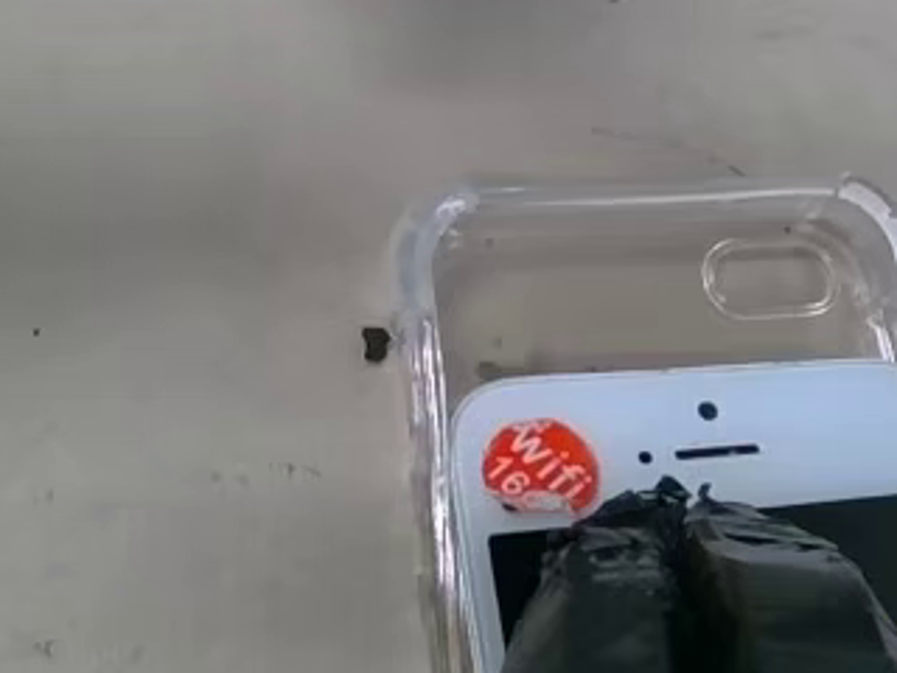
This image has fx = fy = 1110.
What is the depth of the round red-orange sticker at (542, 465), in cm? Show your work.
True size ≈ 1.2 cm
Edges: (483, 465), (595, 465)
Apparent size = 595 - 483 = 112 px
Depth = focal length · true size / apparent size = 1110 · 1.2 / 112 = 11.9 cm
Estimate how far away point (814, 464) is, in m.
0.12
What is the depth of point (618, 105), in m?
0.14
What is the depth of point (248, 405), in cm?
12.0
